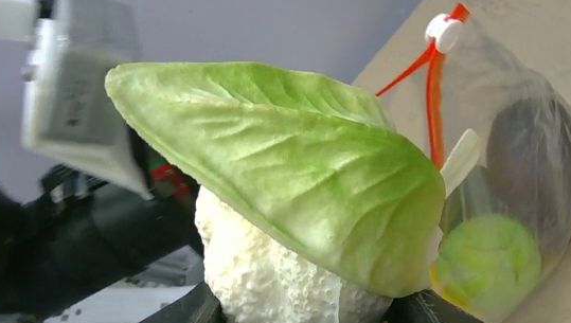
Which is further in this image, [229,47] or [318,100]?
[229,47]

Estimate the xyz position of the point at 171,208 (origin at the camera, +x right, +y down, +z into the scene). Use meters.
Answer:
(-0.051, 0.021, 0.211)

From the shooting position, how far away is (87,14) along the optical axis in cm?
16.2

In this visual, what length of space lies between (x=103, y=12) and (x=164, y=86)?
0.095 meters

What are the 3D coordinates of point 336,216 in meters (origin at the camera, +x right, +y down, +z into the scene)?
(0.010, 0.010, 0.087)

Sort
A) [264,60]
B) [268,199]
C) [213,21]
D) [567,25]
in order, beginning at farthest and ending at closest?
1. [264,60]
2. [213,21]
3. [567,25]
4. [268,199]

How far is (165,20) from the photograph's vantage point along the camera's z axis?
533 mm

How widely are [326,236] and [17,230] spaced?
17.3cm

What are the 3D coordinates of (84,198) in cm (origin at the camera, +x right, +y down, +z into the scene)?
(-9.3, 1.7, 22.2)

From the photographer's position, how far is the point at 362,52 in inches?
24.94

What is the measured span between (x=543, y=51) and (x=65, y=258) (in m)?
0.438

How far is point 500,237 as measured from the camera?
0.969ft

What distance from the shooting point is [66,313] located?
0.448m

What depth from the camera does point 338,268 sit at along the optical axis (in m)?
0.089

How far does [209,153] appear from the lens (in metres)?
0.089

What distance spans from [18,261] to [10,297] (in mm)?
17

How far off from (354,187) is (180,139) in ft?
0.113

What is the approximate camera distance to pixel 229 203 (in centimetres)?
9.1

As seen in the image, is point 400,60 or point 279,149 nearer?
point 279,149

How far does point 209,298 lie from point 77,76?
9.3 cm

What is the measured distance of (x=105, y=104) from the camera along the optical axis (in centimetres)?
16.4

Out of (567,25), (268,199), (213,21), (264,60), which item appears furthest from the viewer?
(264,60)

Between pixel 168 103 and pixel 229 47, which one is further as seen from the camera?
pixel 229 47
